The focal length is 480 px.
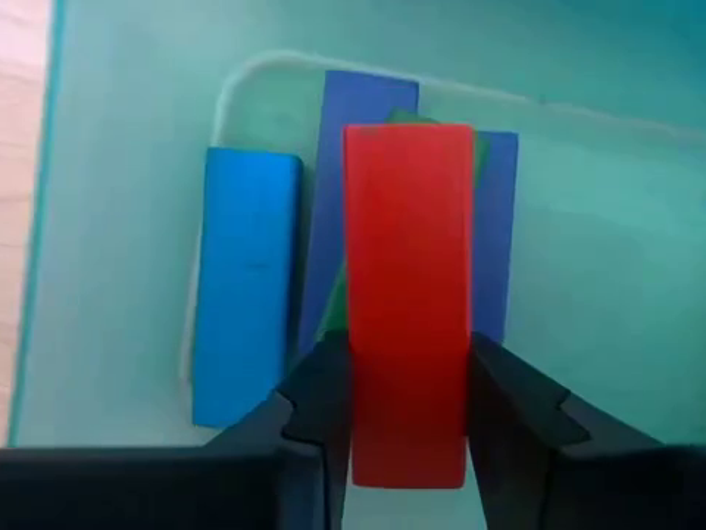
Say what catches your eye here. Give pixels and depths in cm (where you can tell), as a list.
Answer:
- red bar block (403, 308): 9.2 cm
- green block (402, 121)
- light blue bar (243, 280): 12.6 cm
- darker blue bar (493, 221): 12.2 cm

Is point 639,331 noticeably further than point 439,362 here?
Yes

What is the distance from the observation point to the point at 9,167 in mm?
138

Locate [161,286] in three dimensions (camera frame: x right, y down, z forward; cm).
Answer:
(-5.6, 0.6, 14.1)

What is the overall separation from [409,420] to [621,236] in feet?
0.306

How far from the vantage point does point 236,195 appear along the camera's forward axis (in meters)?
0.124

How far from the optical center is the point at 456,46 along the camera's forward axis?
0.437ft

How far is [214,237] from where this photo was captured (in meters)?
0.125

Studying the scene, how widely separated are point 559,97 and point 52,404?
176 millimetres

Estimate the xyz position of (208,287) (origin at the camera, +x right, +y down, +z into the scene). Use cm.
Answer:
(-3.8, 0.6, 12.7)

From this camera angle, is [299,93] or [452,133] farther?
[299,93]

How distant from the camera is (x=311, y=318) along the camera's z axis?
4.90 inches

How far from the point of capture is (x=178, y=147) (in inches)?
5.42

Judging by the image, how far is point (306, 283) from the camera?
126mm

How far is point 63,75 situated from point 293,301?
91mm

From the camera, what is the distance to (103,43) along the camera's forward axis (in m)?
0.135

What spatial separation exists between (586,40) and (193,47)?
11.1 cm
